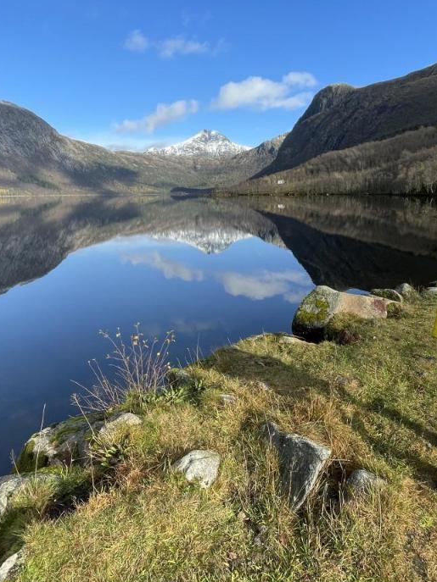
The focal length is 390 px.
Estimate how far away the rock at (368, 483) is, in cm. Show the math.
Edge pixels: (346, 483), (385, 483)
Actual size ≈ 39.1 cm
Size in pixels = 385 - 346 = 39 px
Distance = focal length * actual size / size in pixels = 390 * 39.1 / 39 = 391.0 cm
